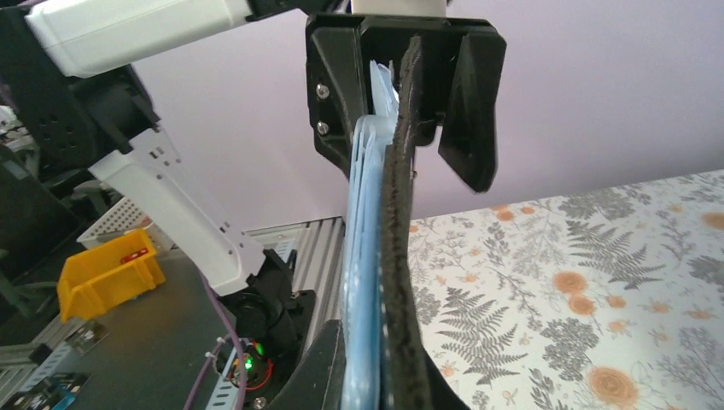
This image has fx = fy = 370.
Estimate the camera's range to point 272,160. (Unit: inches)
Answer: I'd say 28.3 in.
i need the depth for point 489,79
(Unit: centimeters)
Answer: Estimated at 16.2 cm.
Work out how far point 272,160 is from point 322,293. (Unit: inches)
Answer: 11.1 in
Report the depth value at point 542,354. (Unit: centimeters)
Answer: Point 542,354 sits about 42.4 cm away.
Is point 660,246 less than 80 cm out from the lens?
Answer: Yes
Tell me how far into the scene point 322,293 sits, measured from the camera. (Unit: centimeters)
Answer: Point 322,293 sits about 60.7 cm away.
